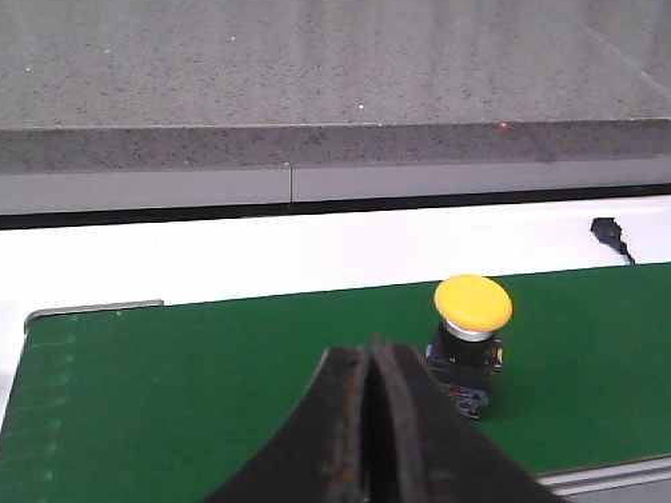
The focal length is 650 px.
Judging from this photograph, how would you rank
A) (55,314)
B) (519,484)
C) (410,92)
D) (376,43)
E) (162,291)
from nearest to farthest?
(519,484)
(55,314)
(162,291)
(410,92)
(376,43)

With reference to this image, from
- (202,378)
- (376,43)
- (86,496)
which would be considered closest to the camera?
(86,496)

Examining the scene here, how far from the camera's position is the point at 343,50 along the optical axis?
0.67 metres

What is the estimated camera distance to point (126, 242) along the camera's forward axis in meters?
0.56

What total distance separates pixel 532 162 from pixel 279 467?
571 millimetres

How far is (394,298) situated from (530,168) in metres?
0.27

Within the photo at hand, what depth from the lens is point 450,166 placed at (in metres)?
0.60

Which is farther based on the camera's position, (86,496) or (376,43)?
(376,43)

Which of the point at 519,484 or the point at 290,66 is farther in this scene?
the point at 290,66

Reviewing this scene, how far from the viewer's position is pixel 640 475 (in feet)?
1.10

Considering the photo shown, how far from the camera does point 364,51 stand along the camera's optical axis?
0.67 meters

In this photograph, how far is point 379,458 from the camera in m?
0.11

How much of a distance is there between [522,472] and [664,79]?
0.69 metres

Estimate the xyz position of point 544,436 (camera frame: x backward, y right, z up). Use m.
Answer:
(-0.342, 0.110, -0.097)

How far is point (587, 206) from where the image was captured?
0.64 m

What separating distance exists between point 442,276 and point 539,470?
236mm

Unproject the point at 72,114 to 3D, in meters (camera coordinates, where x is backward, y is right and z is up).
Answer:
(-0.534, -0.209, 0.110)

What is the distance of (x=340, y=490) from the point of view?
0.07 meters

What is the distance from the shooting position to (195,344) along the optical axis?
0.39 metres

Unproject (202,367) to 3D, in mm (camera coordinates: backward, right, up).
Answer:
(-374, -75, -65)

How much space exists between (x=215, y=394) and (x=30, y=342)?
114mm

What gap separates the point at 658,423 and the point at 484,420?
0.309 feet

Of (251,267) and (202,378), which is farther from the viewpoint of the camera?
(251,267)
